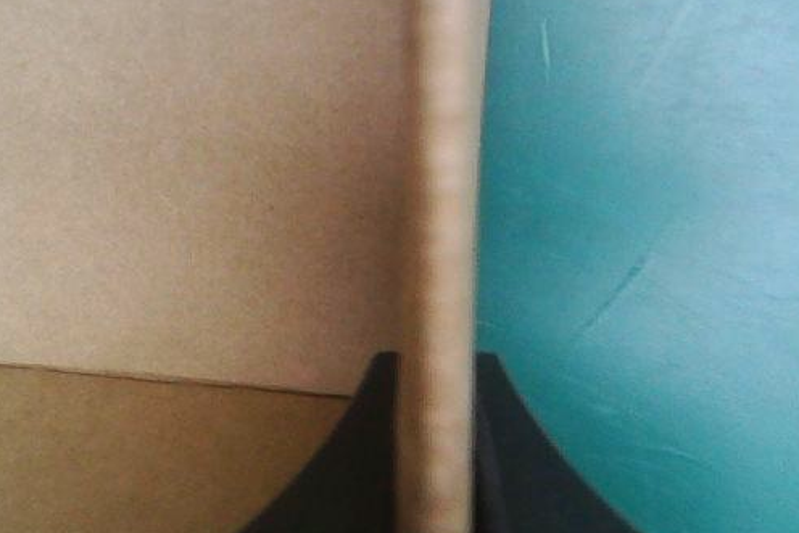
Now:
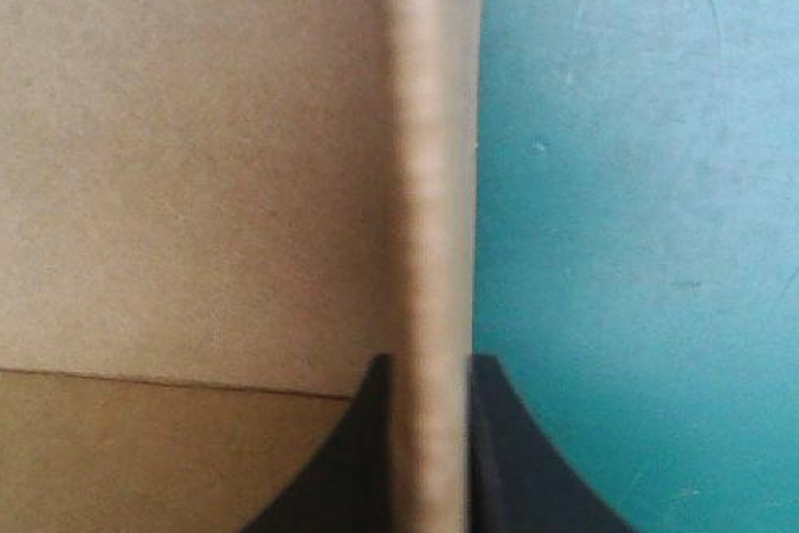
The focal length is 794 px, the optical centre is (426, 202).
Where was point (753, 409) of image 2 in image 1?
hidden
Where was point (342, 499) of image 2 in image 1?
on the gripper
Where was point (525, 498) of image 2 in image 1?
on the gripper
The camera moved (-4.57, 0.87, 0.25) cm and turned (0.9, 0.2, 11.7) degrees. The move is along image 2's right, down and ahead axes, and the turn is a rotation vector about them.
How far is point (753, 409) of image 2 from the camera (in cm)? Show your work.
In image 1: hidden, so can't triangulate
Depth by eye ≈ 19.1 cm
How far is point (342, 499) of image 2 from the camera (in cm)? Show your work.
In image 1: it moves with the camera, so can't triangulate
Depth by eye ≈ 7.9 cm
